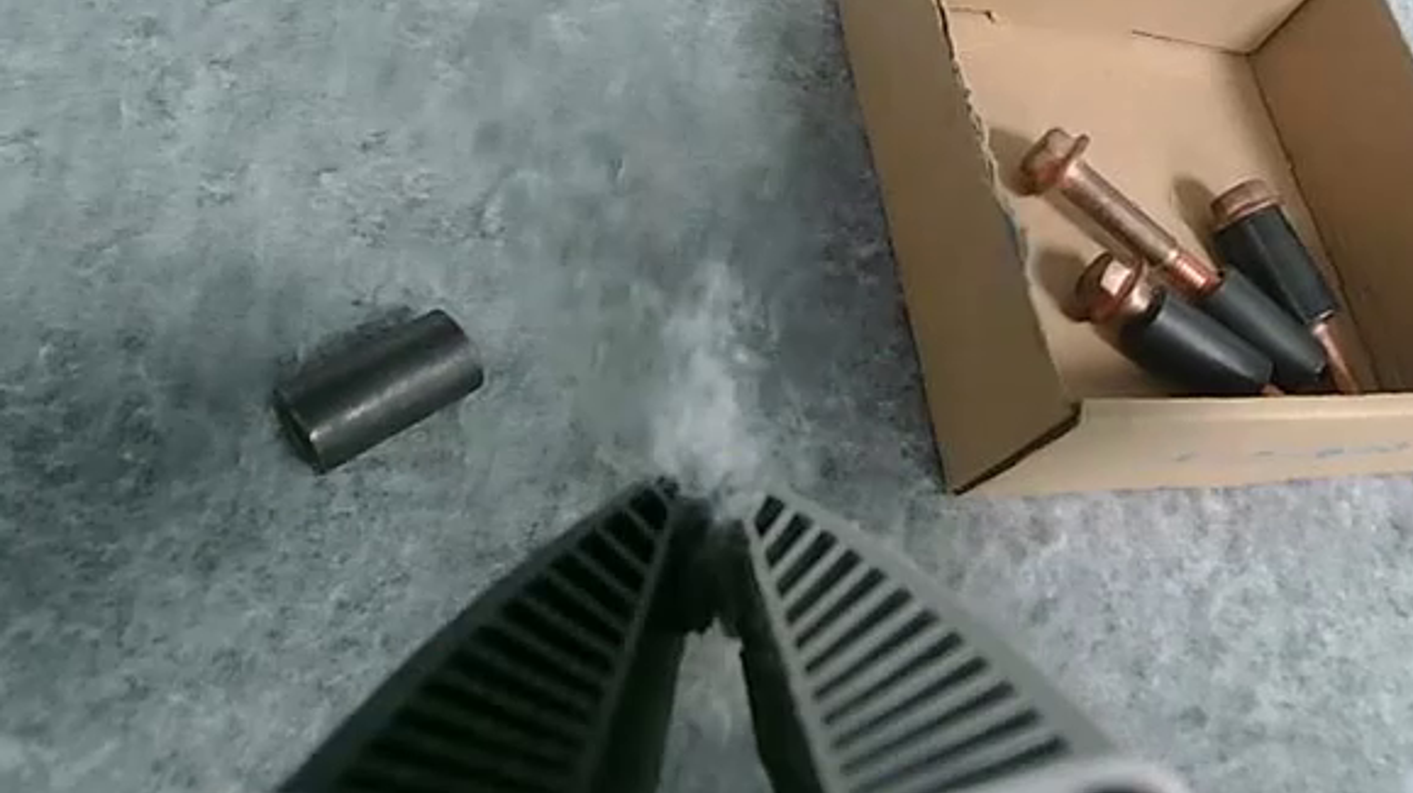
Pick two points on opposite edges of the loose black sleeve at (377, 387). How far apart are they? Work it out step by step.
Physical size ≈ 1.7 cm
Edges: (356, 348), (401, 429)
Apparent size = sqrt((401 - 356)^2 + (429 - 348)^2) = 93 px
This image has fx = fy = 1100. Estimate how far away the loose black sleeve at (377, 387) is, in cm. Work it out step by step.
Distance = focal length * physical size / apparent size = 1100 * 1.7 / 93 = 20.1 cm
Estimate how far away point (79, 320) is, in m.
0.203
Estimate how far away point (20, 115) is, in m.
0.217
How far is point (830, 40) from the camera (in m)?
0.304
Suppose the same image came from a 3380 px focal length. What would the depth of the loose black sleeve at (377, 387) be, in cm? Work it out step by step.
Distance = focal length * physical size / apparent size = 3380 * 1.7 / 93 = 61.8 cm
